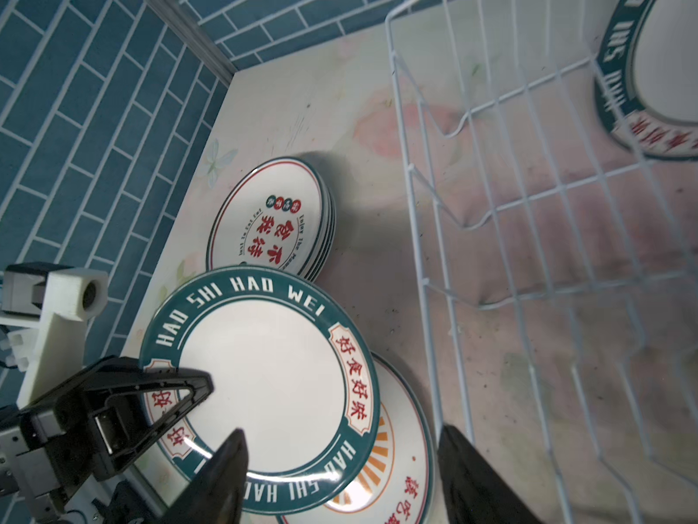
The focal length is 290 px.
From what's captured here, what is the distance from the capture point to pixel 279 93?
1.802ft

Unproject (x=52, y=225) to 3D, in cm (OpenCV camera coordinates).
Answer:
(-49.5, -5.7, 47.6)

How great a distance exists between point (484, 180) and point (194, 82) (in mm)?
656

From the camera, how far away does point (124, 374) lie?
0.19 m

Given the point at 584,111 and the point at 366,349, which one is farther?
the point at 584,111

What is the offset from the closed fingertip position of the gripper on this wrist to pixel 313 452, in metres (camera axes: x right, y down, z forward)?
(-0.021, 0.072, 0.112)

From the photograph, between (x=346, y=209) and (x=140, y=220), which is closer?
(x=346, y=209)

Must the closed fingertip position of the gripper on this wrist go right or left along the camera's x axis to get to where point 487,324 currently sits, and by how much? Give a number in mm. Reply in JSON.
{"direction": "right", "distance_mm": 126}

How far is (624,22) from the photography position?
0.26 m

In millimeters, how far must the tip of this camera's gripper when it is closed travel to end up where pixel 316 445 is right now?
132

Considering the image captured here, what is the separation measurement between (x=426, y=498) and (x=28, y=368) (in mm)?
297

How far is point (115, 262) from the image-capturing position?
55.6cm

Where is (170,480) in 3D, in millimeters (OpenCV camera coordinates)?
(-242, 276, 378)

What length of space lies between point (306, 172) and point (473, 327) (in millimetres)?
256

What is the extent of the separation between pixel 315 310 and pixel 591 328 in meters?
0.21

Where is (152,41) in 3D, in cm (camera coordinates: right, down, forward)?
(-38.2, -39.9, 57.4)

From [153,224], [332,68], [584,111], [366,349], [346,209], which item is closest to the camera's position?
[366,349]

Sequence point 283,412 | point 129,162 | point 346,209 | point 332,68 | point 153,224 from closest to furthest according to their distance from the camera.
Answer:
point 283,412 < point 346,209 < point 332,68 < point 129,162 < point 153,224

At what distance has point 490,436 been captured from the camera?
0.23 metres

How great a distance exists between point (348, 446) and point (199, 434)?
11.3 centimetres

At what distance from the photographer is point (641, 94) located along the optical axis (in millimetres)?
247

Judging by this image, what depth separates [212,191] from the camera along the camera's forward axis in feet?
1.81

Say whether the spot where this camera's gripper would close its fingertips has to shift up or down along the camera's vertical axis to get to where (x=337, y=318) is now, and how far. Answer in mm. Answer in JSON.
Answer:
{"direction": "up", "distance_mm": 20}

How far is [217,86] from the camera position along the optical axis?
69.4cm

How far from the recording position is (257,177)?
1.382ft

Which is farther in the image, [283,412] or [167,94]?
[167,94]

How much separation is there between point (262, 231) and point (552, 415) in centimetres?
35.5
